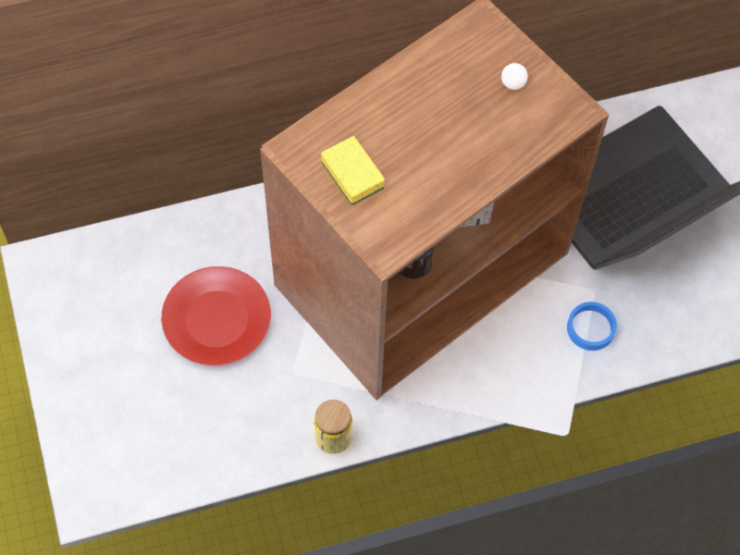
Prompt: Where along the depth axis is the point at 685,548, counting from the camera? Tell me briefly.
Response: Roughly 2.73 m.

Prompt: Where along the depth axis is the ball @ 514,76, counting from the camera? Tell me briefly.
Response: Roughly 2.36 m.

Prompt: Where along the depth axis is the sponge @ 352,170, counting from the camera? Tell me briefly.
Response: Roughly 2.29 m.

Prompt: Where along the depth axis is the jar @ 333,426, counting from the camera? Tell me briefly.
Response: Roughly 2.54 m.

